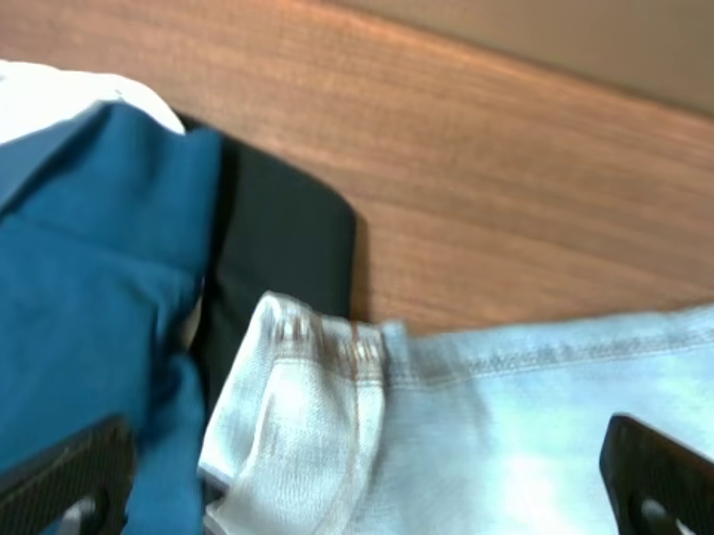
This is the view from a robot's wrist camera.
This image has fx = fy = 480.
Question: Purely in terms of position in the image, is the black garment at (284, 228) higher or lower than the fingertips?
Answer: In the image, the black garment at (284, 228) appears higher than the fingertips.

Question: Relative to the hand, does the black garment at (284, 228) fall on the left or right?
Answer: For the black garment at (284, 228), it's left.

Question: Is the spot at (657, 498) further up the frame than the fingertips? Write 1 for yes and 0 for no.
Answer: 0.

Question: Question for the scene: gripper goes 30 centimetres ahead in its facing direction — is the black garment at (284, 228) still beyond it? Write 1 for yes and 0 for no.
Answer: 0

